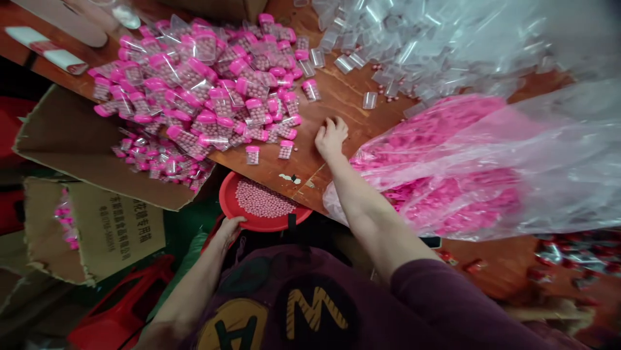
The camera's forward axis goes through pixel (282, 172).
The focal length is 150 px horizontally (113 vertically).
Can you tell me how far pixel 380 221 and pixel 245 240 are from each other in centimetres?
38.9

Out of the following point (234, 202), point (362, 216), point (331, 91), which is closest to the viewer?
point (362, 216)

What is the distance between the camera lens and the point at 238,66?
0.318 m

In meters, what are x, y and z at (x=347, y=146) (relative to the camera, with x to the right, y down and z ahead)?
(0.199, -0.105, 0.468)

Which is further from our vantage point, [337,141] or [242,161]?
[242,161]

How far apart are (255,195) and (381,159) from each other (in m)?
0.443

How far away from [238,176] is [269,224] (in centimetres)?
25.9

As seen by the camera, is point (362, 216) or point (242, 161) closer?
point (362, 216)

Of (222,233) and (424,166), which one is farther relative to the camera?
(222,233)

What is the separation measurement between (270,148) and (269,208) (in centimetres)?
30.4

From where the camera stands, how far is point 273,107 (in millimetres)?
384

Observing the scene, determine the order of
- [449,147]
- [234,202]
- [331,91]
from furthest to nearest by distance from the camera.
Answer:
[234,202] → [331,91] → [449,147]

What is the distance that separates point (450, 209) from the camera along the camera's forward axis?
43.7 centimetres

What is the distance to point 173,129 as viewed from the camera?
0.382 metres

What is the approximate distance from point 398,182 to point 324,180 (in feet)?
0.627

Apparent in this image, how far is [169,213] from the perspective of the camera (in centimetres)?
125.6

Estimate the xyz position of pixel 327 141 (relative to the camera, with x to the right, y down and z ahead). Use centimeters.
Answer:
(11.8, -10.7, 39.5)

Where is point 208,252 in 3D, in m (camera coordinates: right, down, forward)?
(-0.184, 0.262, 0.381)

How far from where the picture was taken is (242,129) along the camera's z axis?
399 millimetres

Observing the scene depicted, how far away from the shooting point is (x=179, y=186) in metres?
0.690

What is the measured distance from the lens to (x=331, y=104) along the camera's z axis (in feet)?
1.452

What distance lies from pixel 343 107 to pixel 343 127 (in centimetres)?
9.8

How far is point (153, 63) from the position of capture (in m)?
0.298
